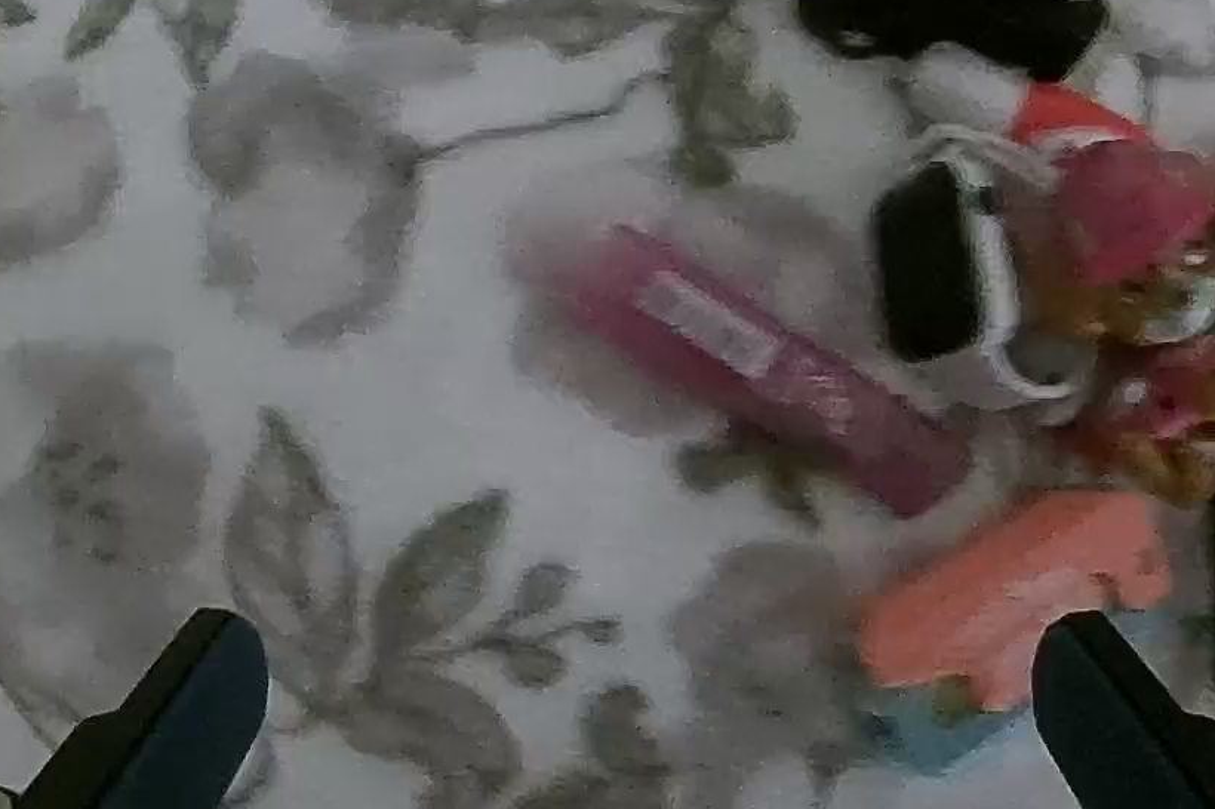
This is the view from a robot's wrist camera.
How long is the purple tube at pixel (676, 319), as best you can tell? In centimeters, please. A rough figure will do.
Approximately 8cm

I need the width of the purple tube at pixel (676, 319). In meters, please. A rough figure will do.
Approximately 0.02m

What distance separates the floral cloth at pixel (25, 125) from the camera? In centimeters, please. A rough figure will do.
Approximately 16cm

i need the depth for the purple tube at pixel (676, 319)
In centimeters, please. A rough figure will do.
Approximately 17cm

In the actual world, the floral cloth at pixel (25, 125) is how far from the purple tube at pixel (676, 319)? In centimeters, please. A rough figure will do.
Approximately 15cm

